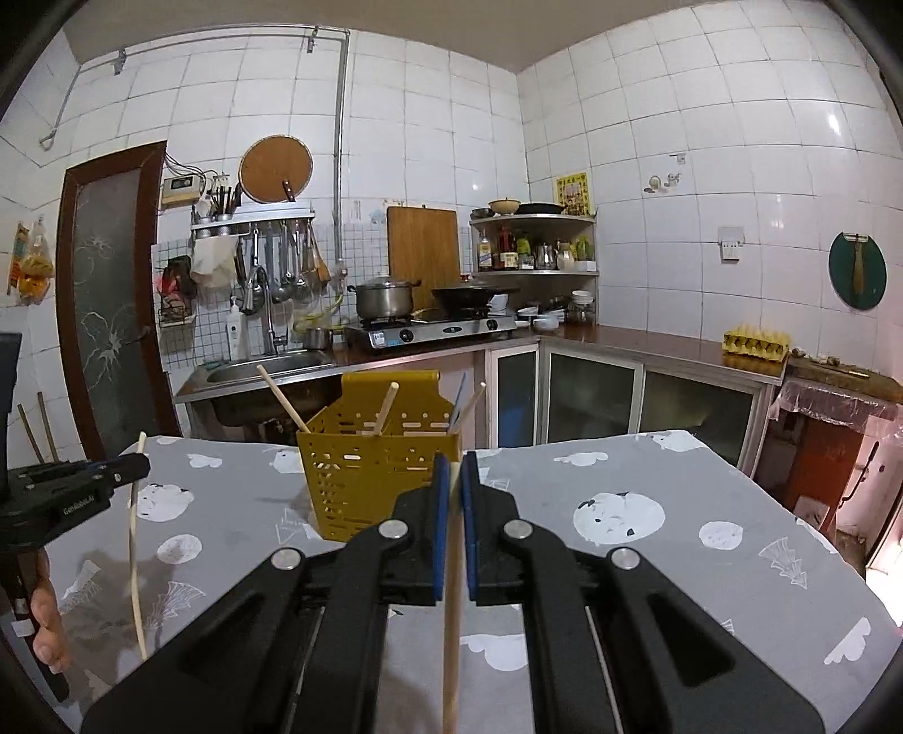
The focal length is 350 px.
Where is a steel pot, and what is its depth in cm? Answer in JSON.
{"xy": [381, 296], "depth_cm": 136.8}
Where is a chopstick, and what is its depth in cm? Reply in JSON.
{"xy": [280, 396], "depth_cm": 28.4}
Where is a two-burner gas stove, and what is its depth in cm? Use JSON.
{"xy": [377, 335], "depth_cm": 125.5}
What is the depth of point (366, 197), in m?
1.604
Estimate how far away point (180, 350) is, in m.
1.243
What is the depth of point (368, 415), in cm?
36.8
